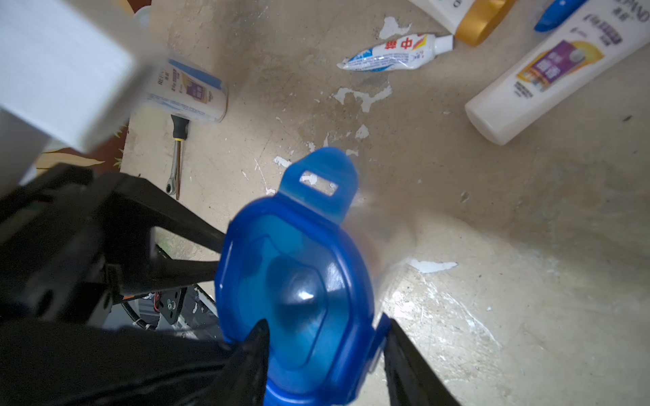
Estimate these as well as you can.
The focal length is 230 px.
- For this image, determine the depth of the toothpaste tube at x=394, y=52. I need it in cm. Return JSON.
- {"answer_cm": 20.9}
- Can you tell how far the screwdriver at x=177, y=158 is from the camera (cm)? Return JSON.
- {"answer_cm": 40.5}
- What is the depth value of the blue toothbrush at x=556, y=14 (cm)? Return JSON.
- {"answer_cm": 15.8}
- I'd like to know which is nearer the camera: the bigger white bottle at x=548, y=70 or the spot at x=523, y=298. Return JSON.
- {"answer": "bigger white bottle at x=548, y=70"}
